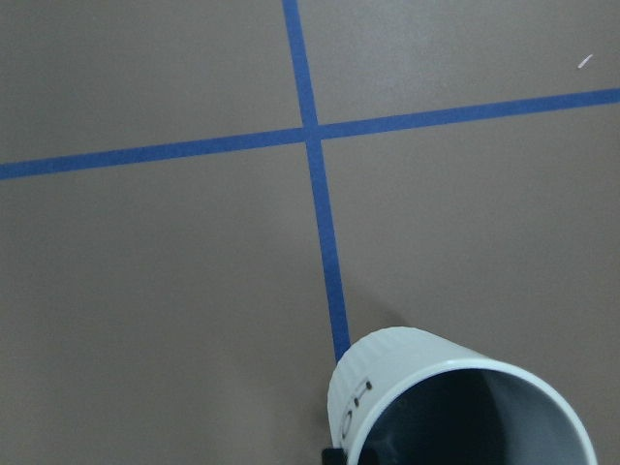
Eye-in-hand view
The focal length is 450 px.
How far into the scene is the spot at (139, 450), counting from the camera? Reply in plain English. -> From where the picture was taken, the spot at (139, 450) is about 25.4 cm away.
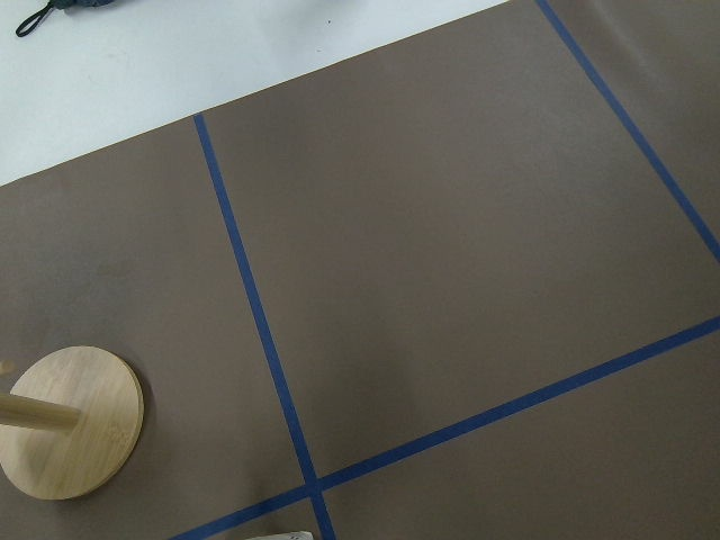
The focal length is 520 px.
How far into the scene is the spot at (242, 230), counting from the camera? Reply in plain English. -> From where the picture was taken, the spot at (242, 230) is about 50.9 cm away.
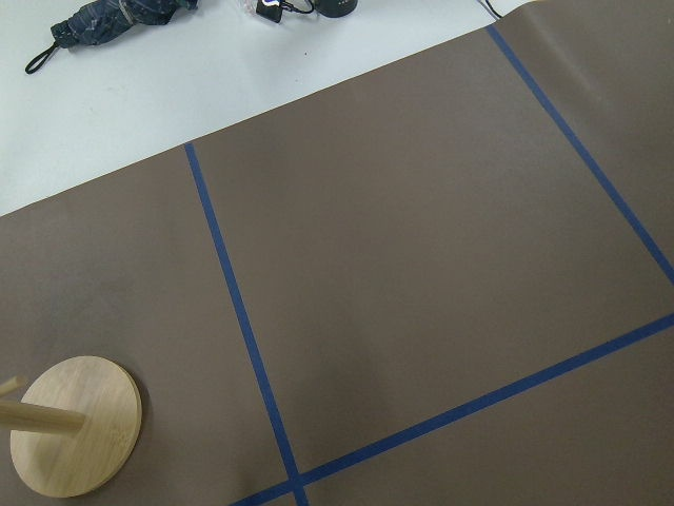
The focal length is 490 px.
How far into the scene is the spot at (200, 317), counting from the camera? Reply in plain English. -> From where the picture was taken, the spot at (200, 317) is about 50.1 cm away.
